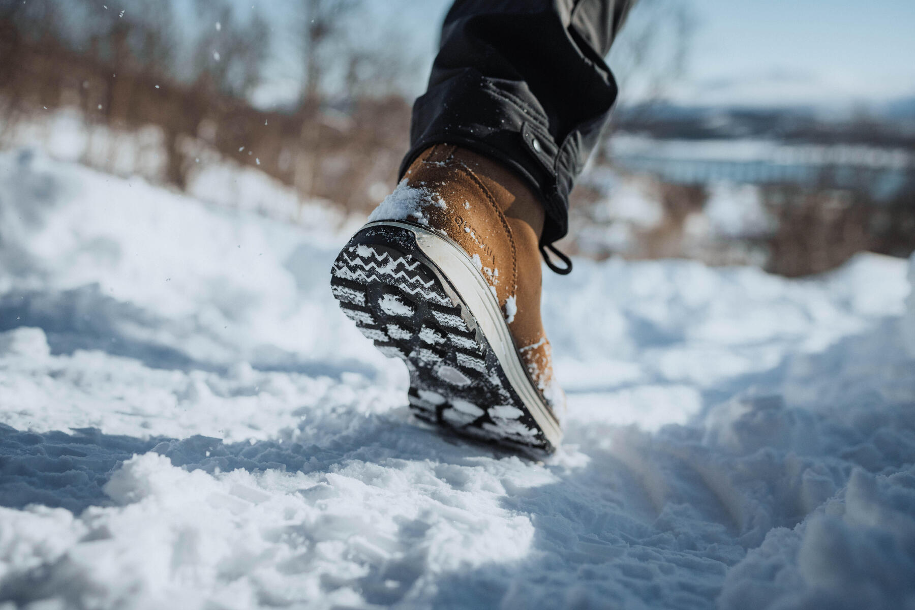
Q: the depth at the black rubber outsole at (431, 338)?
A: ~48 cm
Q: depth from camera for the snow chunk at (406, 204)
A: ~47 cm
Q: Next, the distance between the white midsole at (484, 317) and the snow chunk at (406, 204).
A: ~10 cm
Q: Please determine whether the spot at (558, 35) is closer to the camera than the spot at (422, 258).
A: Nope
